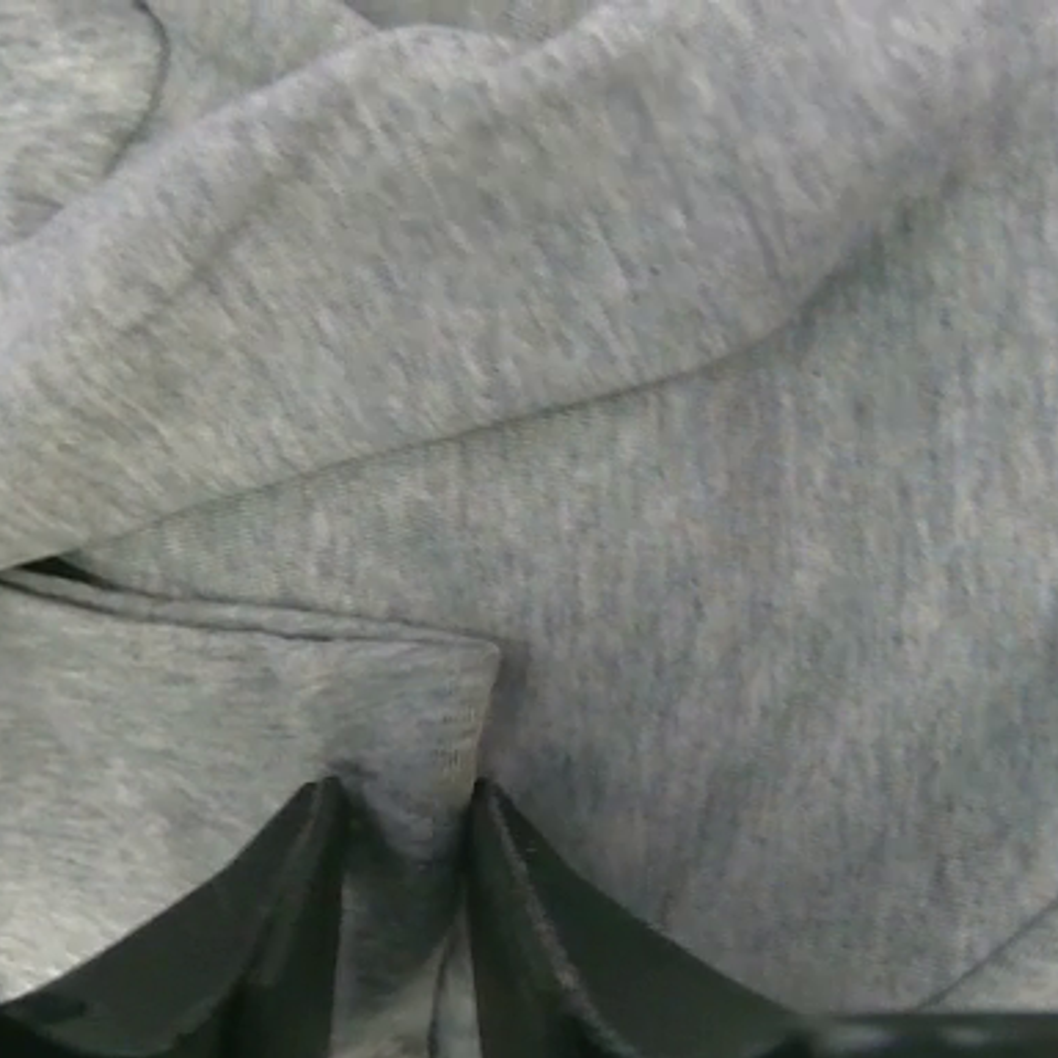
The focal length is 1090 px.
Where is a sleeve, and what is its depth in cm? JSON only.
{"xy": [447, 232], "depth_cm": 11.5}
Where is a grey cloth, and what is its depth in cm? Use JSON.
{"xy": [703, 425], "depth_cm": 11.9}
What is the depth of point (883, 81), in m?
0.101
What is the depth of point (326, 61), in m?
0.110
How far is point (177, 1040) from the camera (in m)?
0.060
